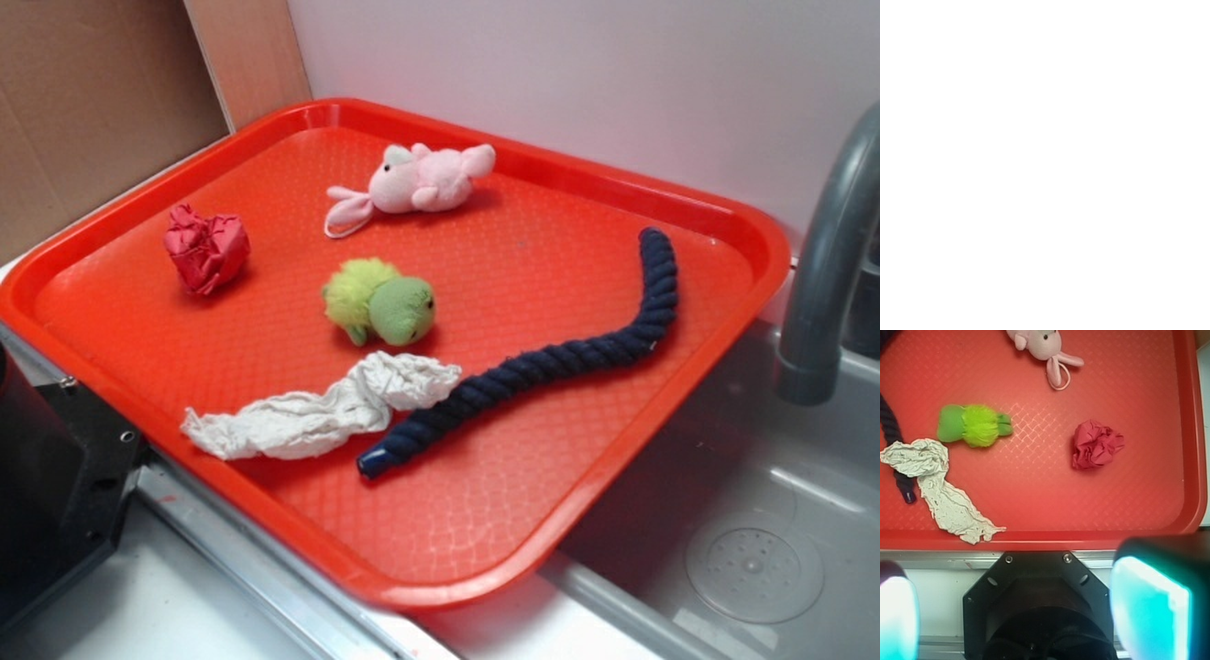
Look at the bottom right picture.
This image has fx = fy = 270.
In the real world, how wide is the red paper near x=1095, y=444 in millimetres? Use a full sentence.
A grasp on the red paper near x=1095, y=444 requires a jaw opening of about 48 mm.
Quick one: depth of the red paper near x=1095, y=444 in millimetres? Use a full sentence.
The picture puts the red paper near x=1095, y=444 at a depth of 258 mm.
